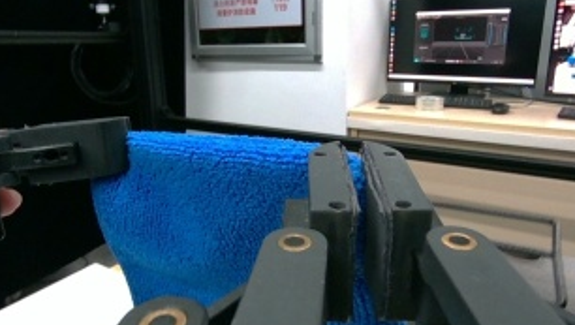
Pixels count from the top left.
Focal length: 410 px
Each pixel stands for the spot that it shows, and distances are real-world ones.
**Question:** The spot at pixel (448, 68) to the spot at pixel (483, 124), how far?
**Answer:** about 49.5 cm

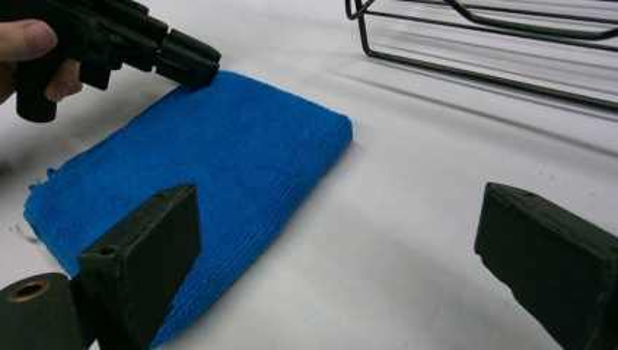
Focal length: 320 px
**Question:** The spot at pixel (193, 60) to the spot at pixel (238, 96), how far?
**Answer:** about 4.5 cm

